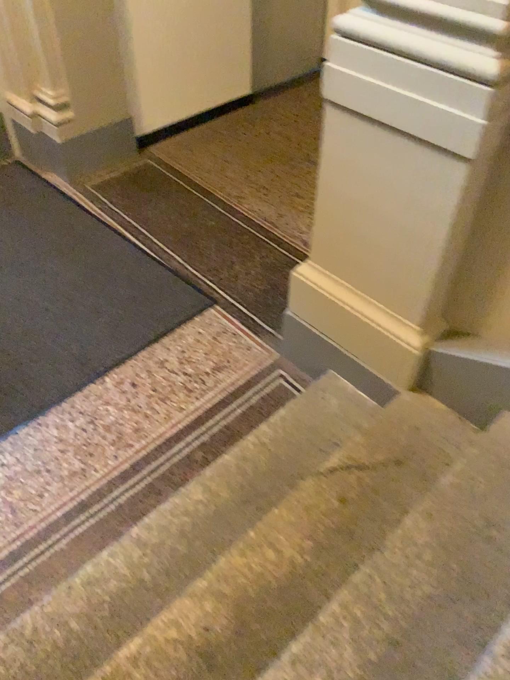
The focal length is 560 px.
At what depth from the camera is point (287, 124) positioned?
4.27 meters

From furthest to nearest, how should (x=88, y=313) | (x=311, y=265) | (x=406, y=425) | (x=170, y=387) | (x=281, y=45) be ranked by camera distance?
(x=281, y=45) → (x=88, y=313) → (x=170, y=387) → (x=311, y=265) → (x=406, y=425)

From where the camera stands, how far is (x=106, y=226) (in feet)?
10.8

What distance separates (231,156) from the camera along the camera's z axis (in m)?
3.90

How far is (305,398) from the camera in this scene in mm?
2252

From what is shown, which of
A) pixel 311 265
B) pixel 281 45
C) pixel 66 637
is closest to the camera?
pixel 66 637

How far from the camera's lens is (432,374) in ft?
6.60

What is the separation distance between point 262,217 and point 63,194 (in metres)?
1.27

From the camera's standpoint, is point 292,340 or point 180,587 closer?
point 180,587

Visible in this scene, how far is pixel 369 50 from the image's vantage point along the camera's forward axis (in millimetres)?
1550

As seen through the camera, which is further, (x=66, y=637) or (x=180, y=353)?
(x=180, y=353)

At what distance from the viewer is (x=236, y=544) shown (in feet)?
5.78

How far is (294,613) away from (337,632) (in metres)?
0.18

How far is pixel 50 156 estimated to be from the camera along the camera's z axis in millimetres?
3590

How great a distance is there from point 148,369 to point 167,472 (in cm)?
55

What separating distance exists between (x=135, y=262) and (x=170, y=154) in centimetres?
119

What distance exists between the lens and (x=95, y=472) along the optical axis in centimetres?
215

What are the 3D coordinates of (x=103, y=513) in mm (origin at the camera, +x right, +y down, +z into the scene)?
(-542, 648, 2035)

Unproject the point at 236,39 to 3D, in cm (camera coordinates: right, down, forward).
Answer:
(-13, -216, 416)

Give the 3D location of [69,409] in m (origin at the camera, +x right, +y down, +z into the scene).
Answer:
(-0.78, 0.32, 2.37)

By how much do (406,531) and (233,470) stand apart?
68cm

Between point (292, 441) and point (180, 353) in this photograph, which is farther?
point (180, 353)

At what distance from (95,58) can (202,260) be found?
1.42 meters
